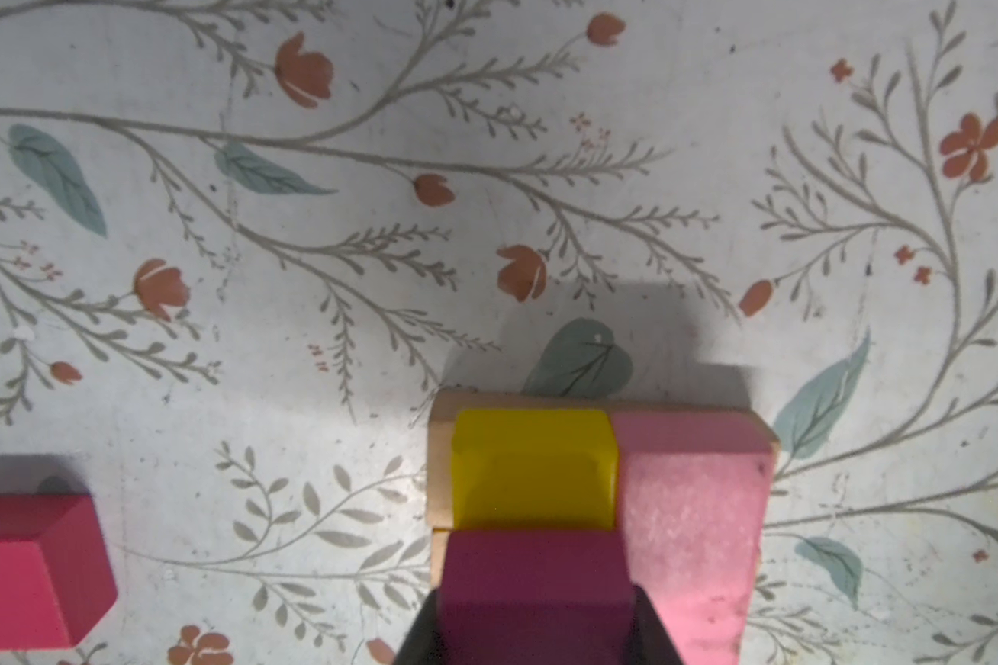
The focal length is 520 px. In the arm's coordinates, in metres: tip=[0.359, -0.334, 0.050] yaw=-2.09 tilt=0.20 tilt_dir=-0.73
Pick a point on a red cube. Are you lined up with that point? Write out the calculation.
Red cube: at (5, 560)
Where the gripper would land: (528, 622)
Error right in the picture ≈ -0.112 m
Error up in the picture ≈ -0.001 m
Picture right, in the arm's axes = (cos(yaw), sin(yaw)) = (cos(-2.09), sin(-2.09)) = (-0.496, -0.868)
Picture up, in the arm's axes = (-sin(yaw), cos(yaw)) = (0.868, -0.496)
Move = error right * picture right + error up * picture up = -0.112 * (-0.496, -0.868) + (-0.001) * (0.868, -0.496) = (0.055, 0.098) m
Goal = tip + move = (0.359, -0.334) + (0.055, 0.098) = (0.414, -0.236) m
Length of the move = sqrt(0.055^2 + 0.098^2) = 0.112 m
Lined up (within 0.02 m)? 0.112 >= 0.02, so no
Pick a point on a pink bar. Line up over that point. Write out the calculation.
Pink bar: at (534, 589)
Where the gripper would land: (528, 622)
Error right in the picture ≈ 0.000 m
Error up in the picture ≈ 0.015 m
Picture right, in the arm's axes = (cos(yaw), sin(yaw)) = (cos(-2.09), sin(-2.09)) = (-0.496, -0.868)
Picture up, in the arm's axes = (-sin(yaw), cos(yaw)) = (0.868, -0.496)
Move = error right * picture right + error up * picture up = 0.000 * (-0.496, -0.868) + 0.015 * (0.868, -0.496) = (0.013, -0.007) m
Goal = tip + move = (0.359, -0.334) + (0.013, -0.007) = (0.372, -0.341) m
Length of the move = sqrt(0.013^2 + (-0.007)^2) = 0.015 m
Lined up already (within 0.02 m)? 0.015 < 0.02, so yes
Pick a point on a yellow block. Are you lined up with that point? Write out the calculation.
Yellow block: at (534, 462)
Where the gripper would land: (528, 622)
Error right in the picture ≈ 0.002 m
Error up in the picture ≈ 0.027 m
Picture right, in the arm's axes = (cos(yaw), sin(yaw)) = (cos(-2.09), sin(-2.09)) = (-0.496, -0.868)
Picture up, in the arm's axes = (-sin(yaw), cos(yaw)) = (0.868, -0.496)
Move = error right * picture right + error up * picture up = 0.002 * (-0.496, -0.868) + 0.027 * (0.868, -0.496) = (0.022, -0.015) m
Goal = tip + move = (0.359, -0.334) + (0.022, -0.015) = (0.381, -0.349) m
Length of the move = sqrt(0.022^2 + (-0.015)^2) = 0.027 m
Lined up (within 0.02 m)? 0.027 >= 0.02, so no
